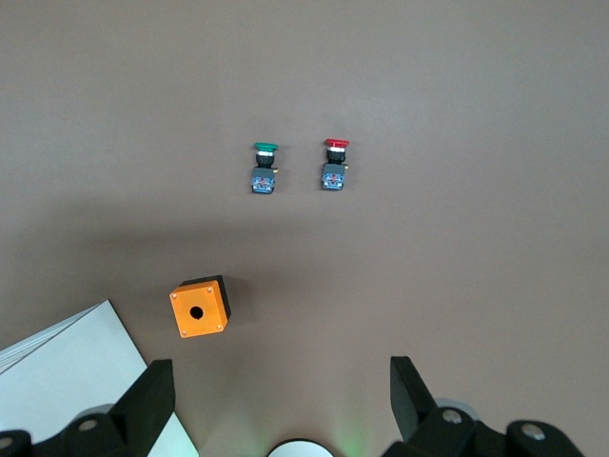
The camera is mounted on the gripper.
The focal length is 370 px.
From where this photo was taken, how far away is the surface at <41, 433>?
A. 424 mm
B. 233 mm
A. 424 mm

I want to know how far the orange box at <199, 307> is from the camera.
A. 2351 mm
B. 1188 mm
C. 601 mm
C. 601 mm

Measure how much further back the surface at <314, 426> is relative to the surface at <211, 308>.
A. 70 mm
B. 108 mm
B. 108 mm

How far away does the surface at <206, 311> sit from the point where this was shot?
A. 590 mm
B. 1246 mm
A. 590 mm

What's the z-distance of the surface at <497, 26> from the camera?
A. 556 mm
B. 330 mm
A. 556 mm

Which of these two is further from the camera: the surface at <496, 395>, the surface at <147, 82>?
A. the surface at <496, 395>
B. the surface at <147, 82>
A. the surface at <496, 395>

